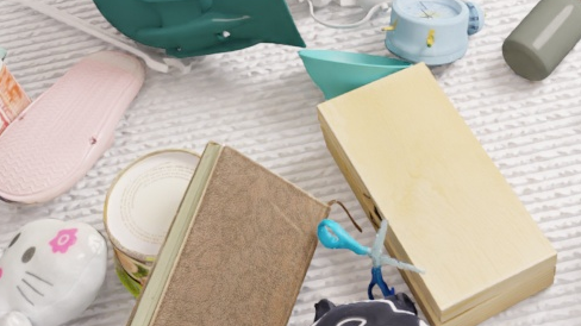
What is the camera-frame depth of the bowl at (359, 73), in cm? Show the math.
Opposite edges: (299, 56), (412, 64)
Physical size across the view ≈ 11.7 cm
Apparent size = √((412 - 299)² + (64 - 56)²) = 113 px
Focal length ≈ 1090 px
Distance = focal length × physical size / apparent size = 1090 × 11.7 / 113 = 112.9 cm
